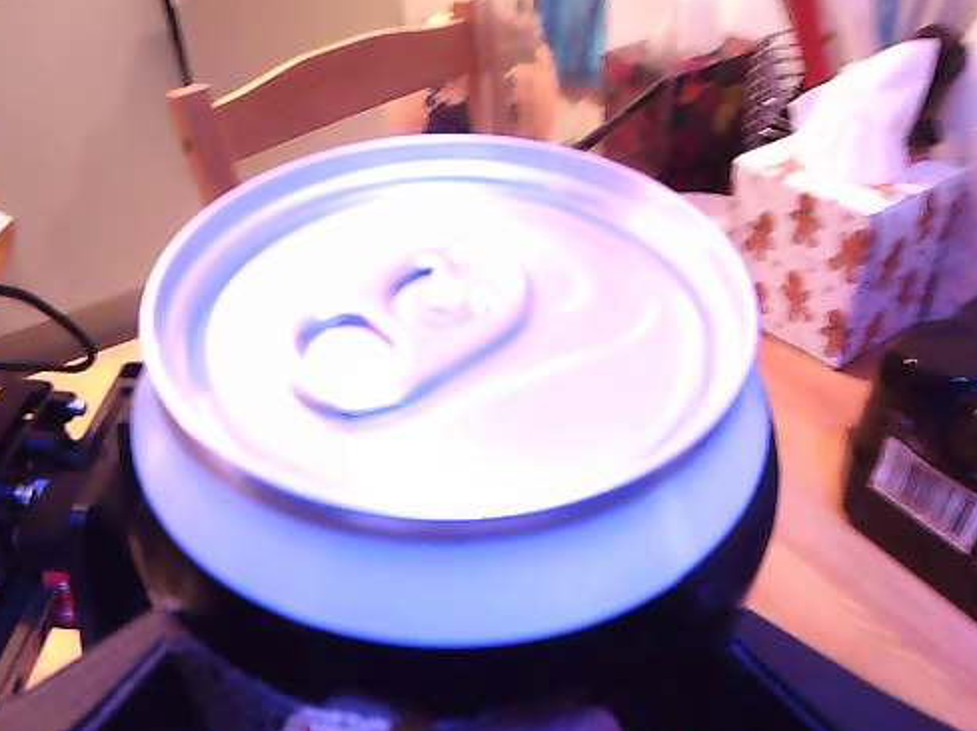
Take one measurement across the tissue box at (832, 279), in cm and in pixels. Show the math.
True span ≈ 12.2 cm
Edges: (820, 357), (847, 184)
Apparent span = √((847 − 820)² + (357 − 184)²) = 175 px
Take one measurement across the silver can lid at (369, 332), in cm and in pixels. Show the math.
True span ≈ 5.8 cm
Edges: (140, 332), (758, 332)
Apparent span = 758 − 140 = 618 px
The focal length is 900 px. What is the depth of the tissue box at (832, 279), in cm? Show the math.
Distance from the camera = focal length × true span ÷ apparent span = 900 × 12.2 ÷ 175 = 62.7 cm
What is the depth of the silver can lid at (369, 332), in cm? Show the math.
Distance from the camera = focal length × true span ÷ apparent span = 900 × 5.8 ÷ 618 = 8.4 cm
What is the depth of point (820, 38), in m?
0.64
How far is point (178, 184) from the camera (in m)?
2.00
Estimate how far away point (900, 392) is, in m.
0.46
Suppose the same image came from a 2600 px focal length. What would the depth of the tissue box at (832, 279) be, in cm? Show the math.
Distance from the camera = focal length × true span ÷ apparent span = 2600 × 12.2 ÷ 175 = 181.3 cm
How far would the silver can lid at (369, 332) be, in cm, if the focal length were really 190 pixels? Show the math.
Distance from the camera = focal length × true span ÷ apparent span = 190 × 5.8 ÷ 618 = 1.8 cm
